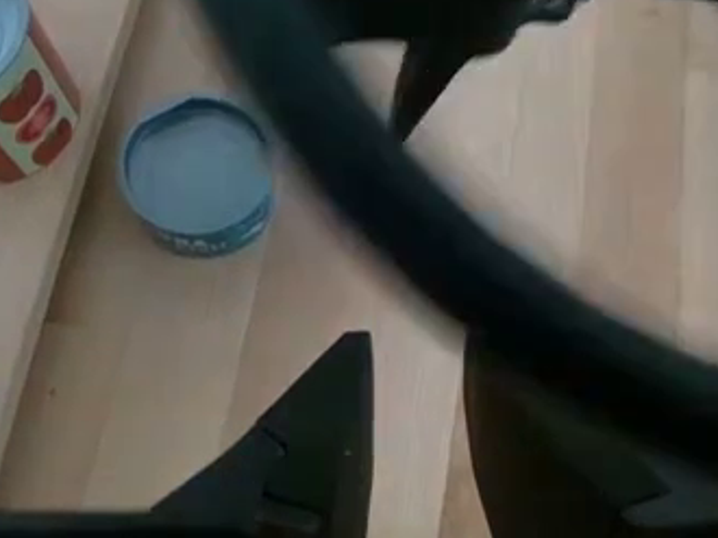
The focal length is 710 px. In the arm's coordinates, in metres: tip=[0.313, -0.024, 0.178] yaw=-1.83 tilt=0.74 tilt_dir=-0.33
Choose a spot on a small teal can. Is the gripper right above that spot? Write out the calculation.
Small teal can: pixel (196, 155)
Spot straight below the gripper: (351, 471)
Gap right in the picture: about -0.068 m
Gap up in the picture: about 0.124 m
Picture right, in the arm's axes = (cos(yaw), sin(yaw)) = (cos(-1.83), sin(-1.83)) = (-0.256, -0.967)
Picture up, in the arm's axes = (-sin(yaw), cos(yaw)) = (0.967, -0.256)
Move = gap right * picture right + gap up * picture up = -0.068 * (-0.256, -0.967) + 0.124 * (0.967, -0.256) = (0.137, 0.034) m
Goal = tip + move = (0.313, -0.024) + (0.137, 0.034) = (0.450, 0.010) m
Distance to move = sqrt(0.137^2 + 0.034^2) = 0.141 m
Lined up (within 0.02 m)? 0.141 >= 0.02, so no
